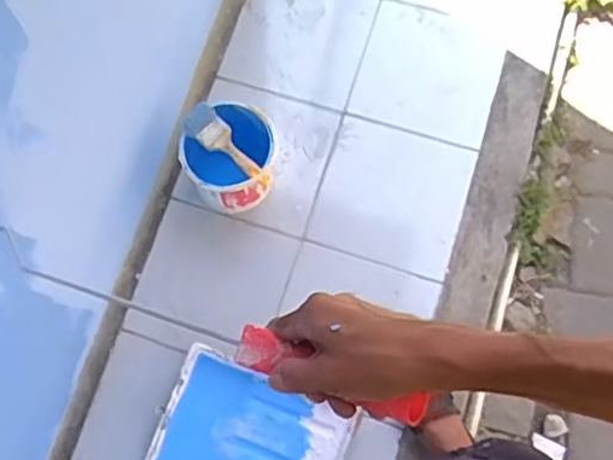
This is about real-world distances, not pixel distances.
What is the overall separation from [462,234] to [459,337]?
1.039m

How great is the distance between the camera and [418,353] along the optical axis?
41.0 cm

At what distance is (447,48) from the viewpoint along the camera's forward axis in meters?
1.545

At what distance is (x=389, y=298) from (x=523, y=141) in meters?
0.434

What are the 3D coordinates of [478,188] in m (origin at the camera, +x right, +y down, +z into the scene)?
(0.353, -0.086, 1.467)

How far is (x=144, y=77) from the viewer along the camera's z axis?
4.199 feet

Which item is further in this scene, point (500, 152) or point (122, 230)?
point (500, 152)

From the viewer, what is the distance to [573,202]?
1490mm

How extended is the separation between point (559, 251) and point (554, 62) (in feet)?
1.382

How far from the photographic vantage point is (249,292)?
1428mm

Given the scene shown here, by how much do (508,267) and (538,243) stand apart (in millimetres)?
93

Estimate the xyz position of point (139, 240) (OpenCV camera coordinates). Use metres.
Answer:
(-0.351, 0.023, 1.389)

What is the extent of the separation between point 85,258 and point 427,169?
0.738m

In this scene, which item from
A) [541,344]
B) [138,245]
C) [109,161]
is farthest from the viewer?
[138,245]

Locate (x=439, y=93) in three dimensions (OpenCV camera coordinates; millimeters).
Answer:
(288, -300, 1529)

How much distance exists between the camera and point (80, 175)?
120.7cm

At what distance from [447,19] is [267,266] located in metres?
0.685

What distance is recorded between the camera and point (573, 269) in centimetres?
147.2

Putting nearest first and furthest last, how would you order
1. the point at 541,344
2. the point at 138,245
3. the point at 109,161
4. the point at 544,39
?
the point at 541,344, the point at 109,161, the point at 138,245, the point at 544,39

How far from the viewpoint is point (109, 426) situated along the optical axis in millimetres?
1293

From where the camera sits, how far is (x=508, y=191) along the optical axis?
1467 mm

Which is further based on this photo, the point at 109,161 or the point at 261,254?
the point at 261,254

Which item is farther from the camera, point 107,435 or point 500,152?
point 500,152
